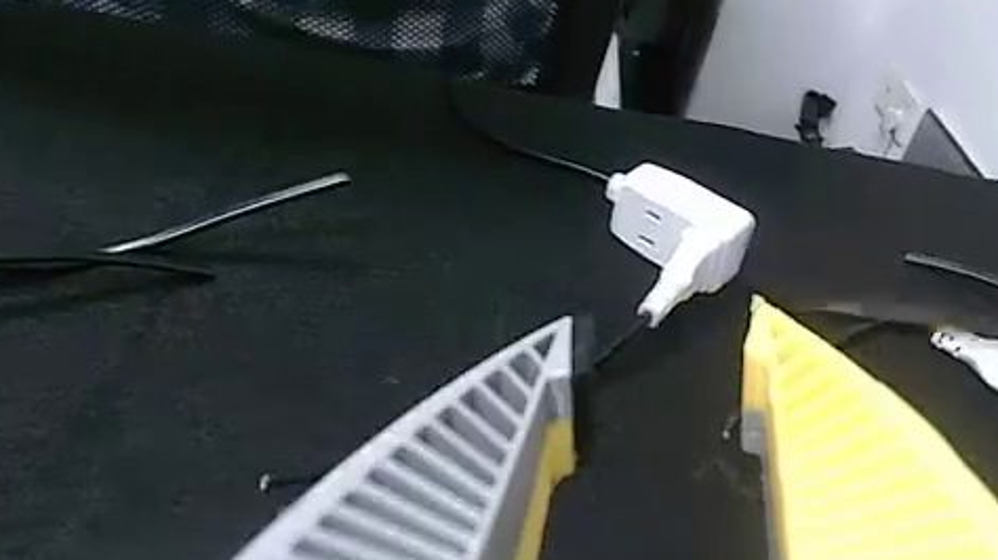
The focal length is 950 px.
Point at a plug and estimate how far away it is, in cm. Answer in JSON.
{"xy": [670, 222], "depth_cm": 33.6}
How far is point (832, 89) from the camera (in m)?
1.74
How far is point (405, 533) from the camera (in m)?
0.09
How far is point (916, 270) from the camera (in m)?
0.39
